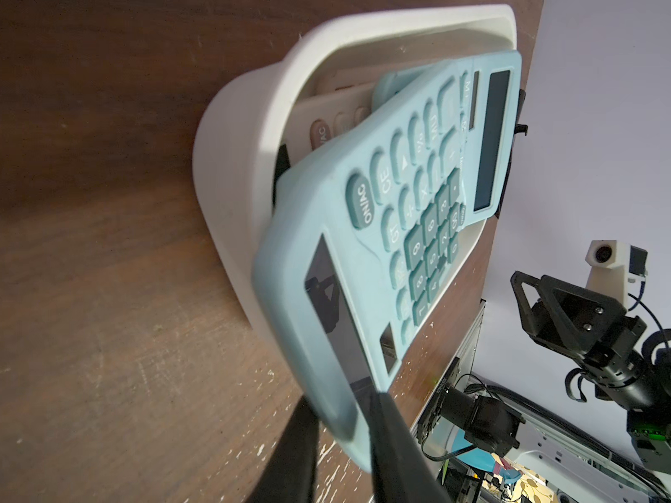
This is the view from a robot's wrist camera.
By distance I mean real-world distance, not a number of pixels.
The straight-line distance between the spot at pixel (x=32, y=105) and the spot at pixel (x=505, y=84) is 0.245 m.
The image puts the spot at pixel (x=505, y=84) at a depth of 0.194 m.
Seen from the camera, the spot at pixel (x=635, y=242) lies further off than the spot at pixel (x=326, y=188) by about 0.459 m.
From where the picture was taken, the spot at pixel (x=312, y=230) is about 0.073 m away.
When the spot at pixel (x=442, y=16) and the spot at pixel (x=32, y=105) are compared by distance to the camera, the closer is the spot at pixel (x=32, y=105).
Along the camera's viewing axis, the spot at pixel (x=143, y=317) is 0.120 m out.
